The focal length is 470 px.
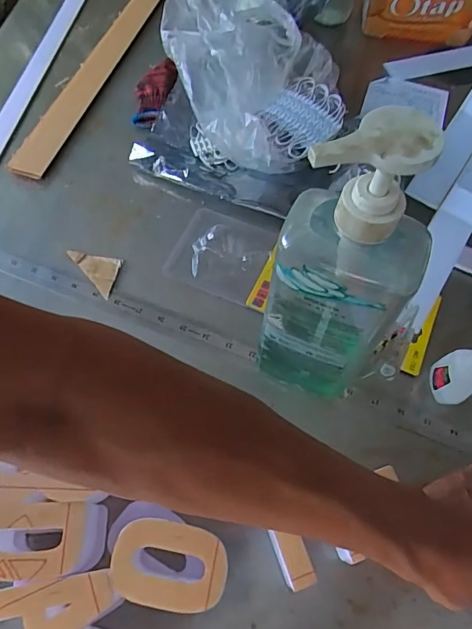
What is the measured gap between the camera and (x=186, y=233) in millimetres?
528

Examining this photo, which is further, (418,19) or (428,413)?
(418,19)

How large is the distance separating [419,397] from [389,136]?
0.310 m

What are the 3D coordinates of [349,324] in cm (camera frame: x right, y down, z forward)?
(7.6, 0.7, 31.3)

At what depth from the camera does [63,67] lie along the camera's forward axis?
0.646 meters

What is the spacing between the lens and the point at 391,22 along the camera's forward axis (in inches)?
27.49

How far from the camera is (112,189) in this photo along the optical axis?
0.569 m

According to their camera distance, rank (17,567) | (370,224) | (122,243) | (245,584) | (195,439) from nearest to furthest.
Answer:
(195,439) < (370,224) < (17,567) < (245,584) < (122,243)

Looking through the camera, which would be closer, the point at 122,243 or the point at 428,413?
the point at 428,413

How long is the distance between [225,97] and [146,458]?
46.7 cm

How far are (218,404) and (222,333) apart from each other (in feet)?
0.780

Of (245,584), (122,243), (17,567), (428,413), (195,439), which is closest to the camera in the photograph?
(195,439)

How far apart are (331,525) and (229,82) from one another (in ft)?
1.570

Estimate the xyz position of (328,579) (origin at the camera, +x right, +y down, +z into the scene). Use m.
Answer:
(0.075, 0.215, 0.379)

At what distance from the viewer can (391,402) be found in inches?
17.70

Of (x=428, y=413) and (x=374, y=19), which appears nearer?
(x=428, y=413)

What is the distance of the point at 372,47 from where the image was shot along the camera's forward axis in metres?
0.745

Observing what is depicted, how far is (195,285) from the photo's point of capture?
1.655 ft

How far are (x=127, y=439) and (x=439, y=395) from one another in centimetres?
33.8

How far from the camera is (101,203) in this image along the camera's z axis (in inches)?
22.15

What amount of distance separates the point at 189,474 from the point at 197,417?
2.7 cm

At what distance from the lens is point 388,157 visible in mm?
208

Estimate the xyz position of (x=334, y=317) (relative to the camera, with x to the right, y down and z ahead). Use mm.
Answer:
(66, 2, 311)
